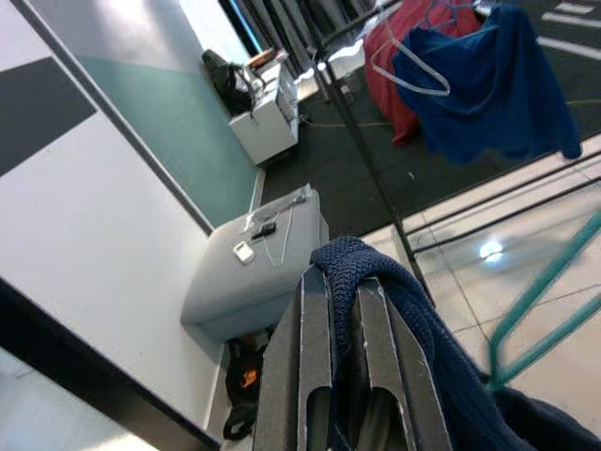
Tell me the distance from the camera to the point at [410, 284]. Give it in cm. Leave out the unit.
9.6

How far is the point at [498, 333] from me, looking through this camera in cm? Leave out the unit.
30.2

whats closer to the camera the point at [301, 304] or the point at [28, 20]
point at [301, 304]

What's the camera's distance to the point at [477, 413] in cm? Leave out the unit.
9.4

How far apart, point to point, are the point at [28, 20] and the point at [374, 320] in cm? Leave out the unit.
159.8

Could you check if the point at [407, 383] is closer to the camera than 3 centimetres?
Nope.

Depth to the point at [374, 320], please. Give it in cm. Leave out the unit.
7.2

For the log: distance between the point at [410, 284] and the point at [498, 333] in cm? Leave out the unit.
25.4

